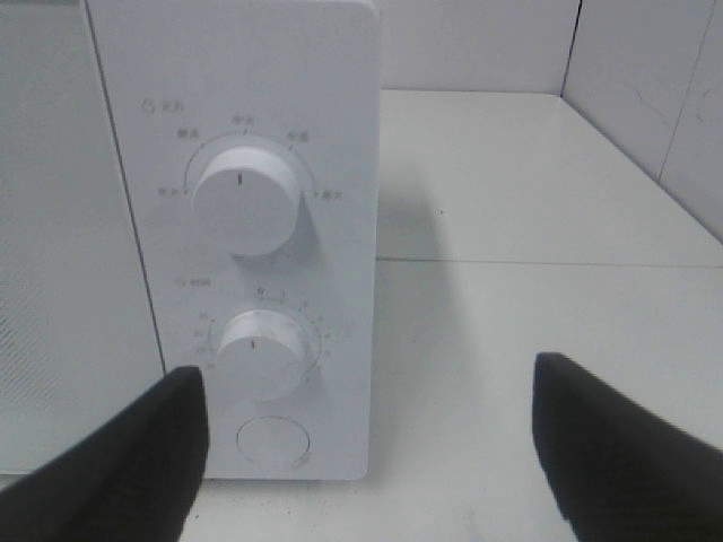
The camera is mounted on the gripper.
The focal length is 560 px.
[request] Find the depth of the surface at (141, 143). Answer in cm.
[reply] 19.7
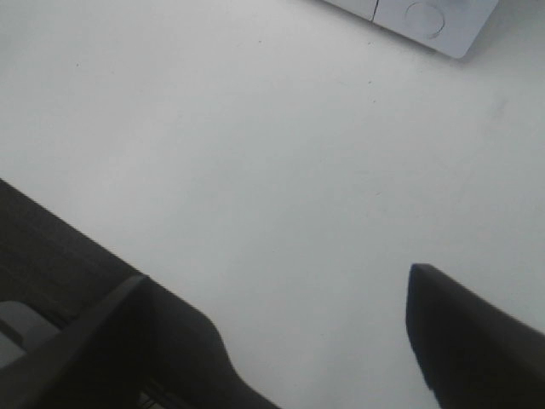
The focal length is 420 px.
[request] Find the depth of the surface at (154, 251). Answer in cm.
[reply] 36.5
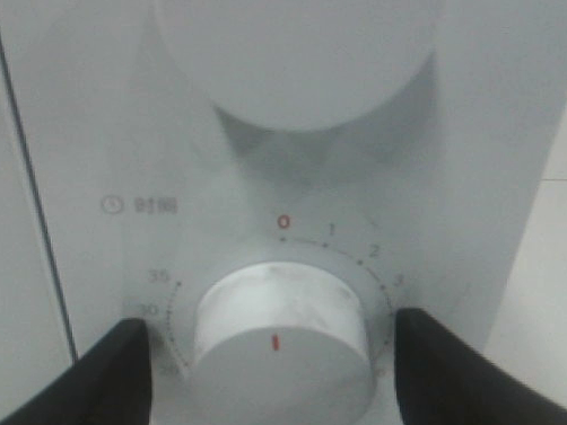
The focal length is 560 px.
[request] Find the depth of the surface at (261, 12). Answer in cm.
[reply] 7.0
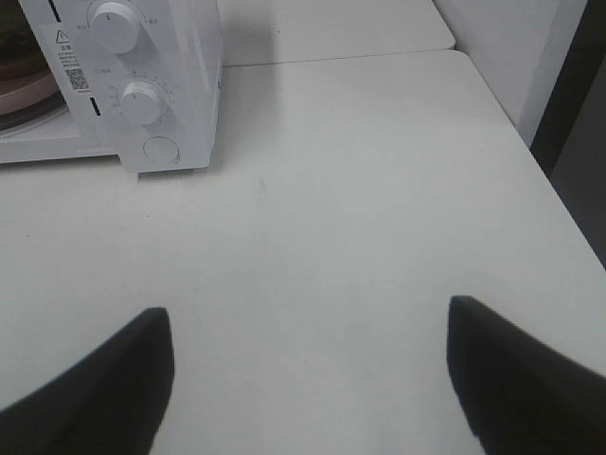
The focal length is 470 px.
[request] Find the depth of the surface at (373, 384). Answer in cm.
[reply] 36.7
